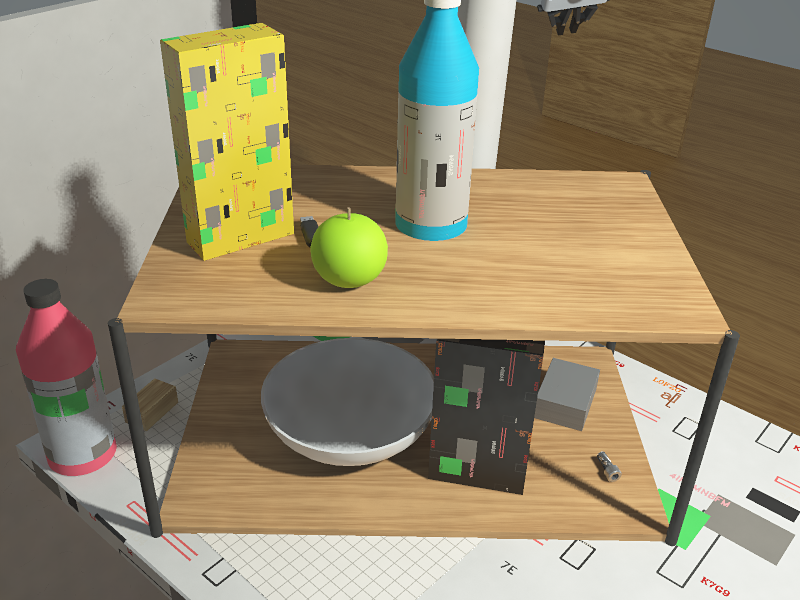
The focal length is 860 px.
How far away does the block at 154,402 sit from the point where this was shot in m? about 0.931 metres
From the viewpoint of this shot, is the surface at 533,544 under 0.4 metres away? no
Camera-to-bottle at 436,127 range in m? about 0.732 metres
